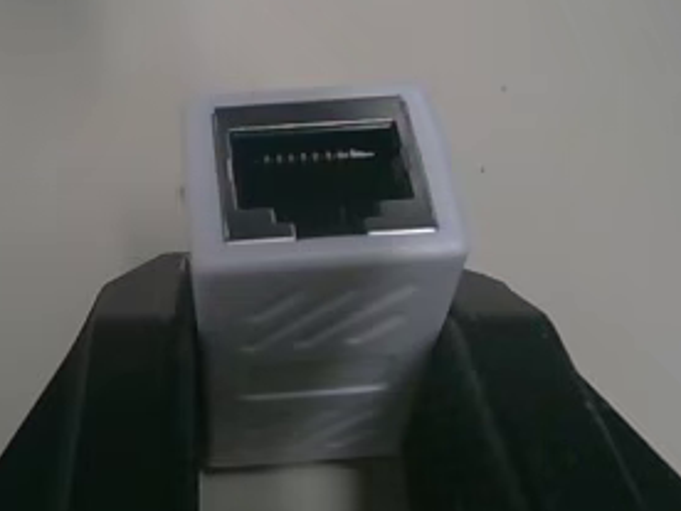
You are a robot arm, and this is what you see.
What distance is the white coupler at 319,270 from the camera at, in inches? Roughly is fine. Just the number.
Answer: 3
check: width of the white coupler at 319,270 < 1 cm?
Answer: no
